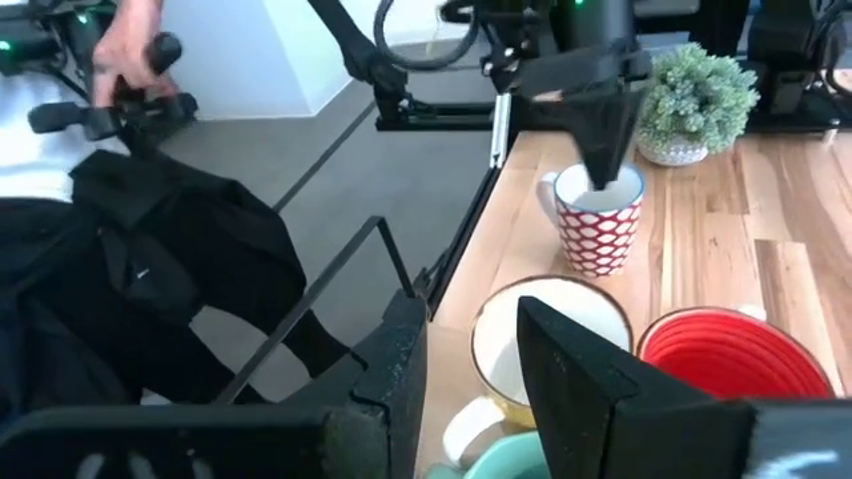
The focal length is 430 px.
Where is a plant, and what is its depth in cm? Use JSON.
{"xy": [699, 104], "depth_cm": 50.3}
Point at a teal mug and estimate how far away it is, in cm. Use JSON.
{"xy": [513, 458], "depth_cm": 23.2}
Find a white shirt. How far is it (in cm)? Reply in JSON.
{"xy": [43, 172], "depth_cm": 57.8}
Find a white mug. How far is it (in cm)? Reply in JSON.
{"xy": [569, 294], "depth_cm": 26.8}
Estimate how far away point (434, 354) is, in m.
0.39
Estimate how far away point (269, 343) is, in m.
0.27
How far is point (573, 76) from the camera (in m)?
0.26
